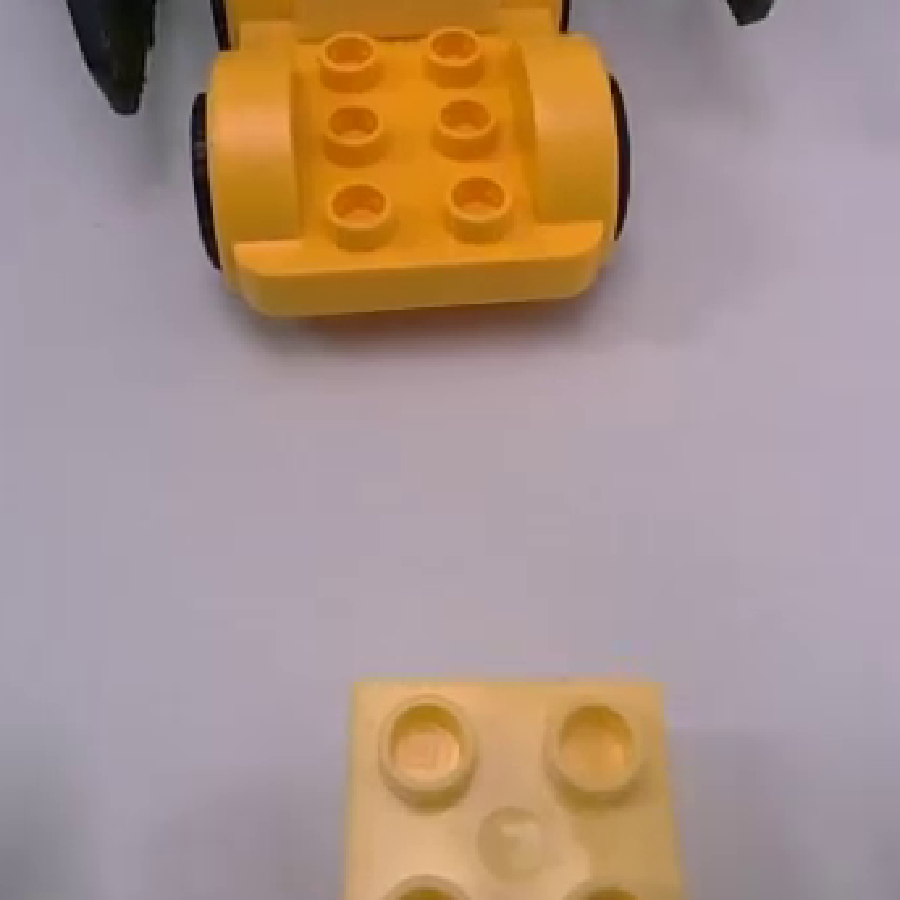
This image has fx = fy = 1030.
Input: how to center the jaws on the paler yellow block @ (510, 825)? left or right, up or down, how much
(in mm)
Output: Correction is 5 millimeters right and 8 millimeters down.
